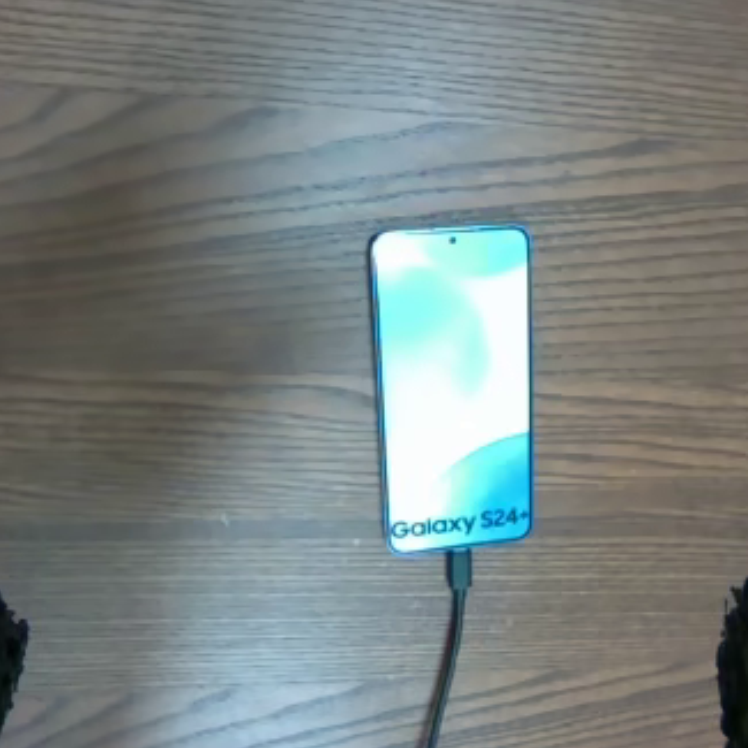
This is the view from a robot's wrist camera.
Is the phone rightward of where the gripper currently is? Yep.
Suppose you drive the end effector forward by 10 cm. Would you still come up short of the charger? Yep.
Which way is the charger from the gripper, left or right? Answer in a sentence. That's right.
